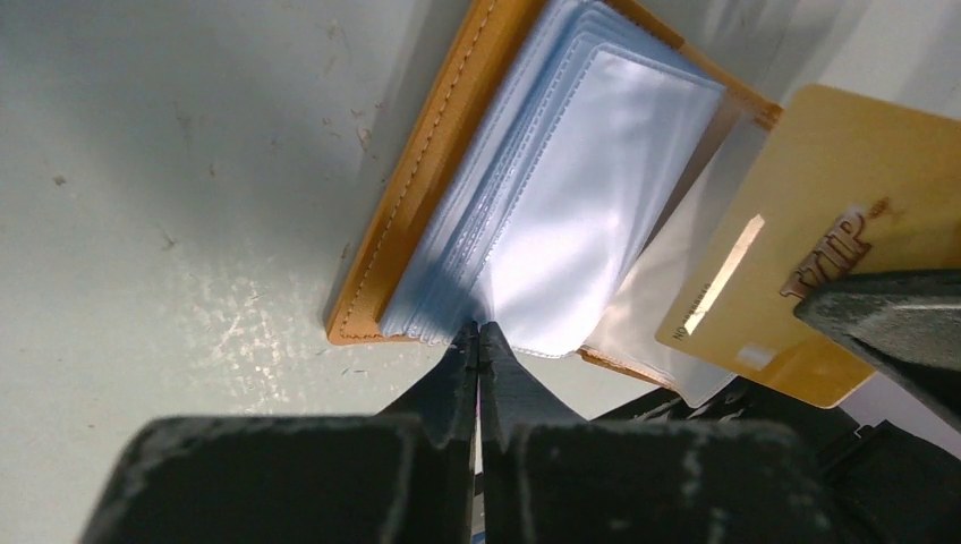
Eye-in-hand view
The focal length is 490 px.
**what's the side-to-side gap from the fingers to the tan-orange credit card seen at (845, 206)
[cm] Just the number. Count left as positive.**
-8.4

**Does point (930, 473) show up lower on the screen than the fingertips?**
yes

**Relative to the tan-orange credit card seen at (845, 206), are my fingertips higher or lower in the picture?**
lower

